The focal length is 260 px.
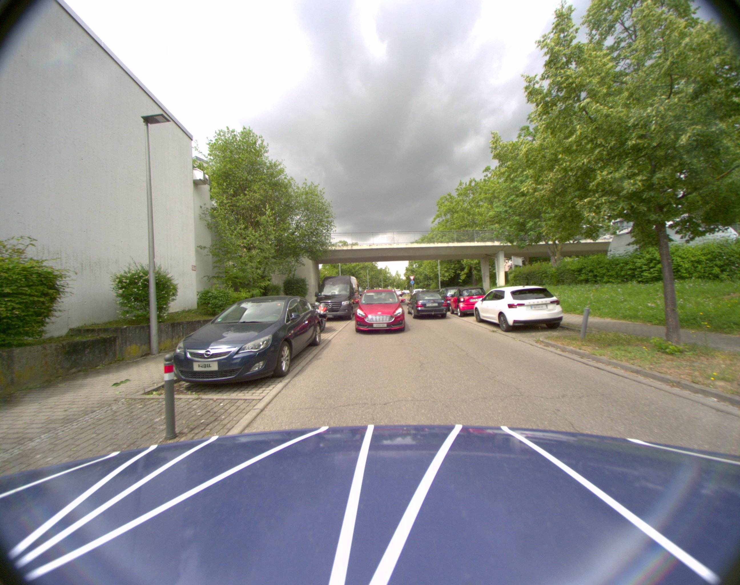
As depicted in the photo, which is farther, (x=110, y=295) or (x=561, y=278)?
(x=561, y=278)

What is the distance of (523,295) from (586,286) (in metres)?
8.39

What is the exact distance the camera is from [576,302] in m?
11.4

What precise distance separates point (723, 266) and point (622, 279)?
133 inches

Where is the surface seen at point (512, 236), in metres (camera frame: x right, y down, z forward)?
(10.42, -4.31, 19.26)

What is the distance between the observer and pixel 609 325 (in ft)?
28.3

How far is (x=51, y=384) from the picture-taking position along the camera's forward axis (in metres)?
4.71

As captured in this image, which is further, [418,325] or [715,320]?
[418,325]

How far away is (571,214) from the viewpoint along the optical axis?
5116 mm

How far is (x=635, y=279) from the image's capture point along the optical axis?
11.4 m

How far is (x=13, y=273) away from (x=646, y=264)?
18.3m

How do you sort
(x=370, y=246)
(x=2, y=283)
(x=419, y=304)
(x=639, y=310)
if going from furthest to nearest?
(x=370, y=246) > (x=419, y=304) > (x=639, y=310) > (x=2, y=283)

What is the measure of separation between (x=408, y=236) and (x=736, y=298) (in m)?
19.3

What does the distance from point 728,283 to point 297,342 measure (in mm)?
13530

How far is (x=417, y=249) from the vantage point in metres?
24.8

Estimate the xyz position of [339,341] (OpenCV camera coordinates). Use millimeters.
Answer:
(-1069, 1565, 8823)

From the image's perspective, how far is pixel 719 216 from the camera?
16.3 feet

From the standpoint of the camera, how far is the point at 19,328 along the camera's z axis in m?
4.32

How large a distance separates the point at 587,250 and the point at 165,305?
115 ft

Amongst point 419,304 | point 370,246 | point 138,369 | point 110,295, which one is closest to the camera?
point 138,369

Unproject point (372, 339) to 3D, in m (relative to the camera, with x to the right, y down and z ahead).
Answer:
(0.03, 1.51, 8.93)

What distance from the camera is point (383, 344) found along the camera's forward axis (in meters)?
8.01

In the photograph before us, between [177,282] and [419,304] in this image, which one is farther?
[419,304]
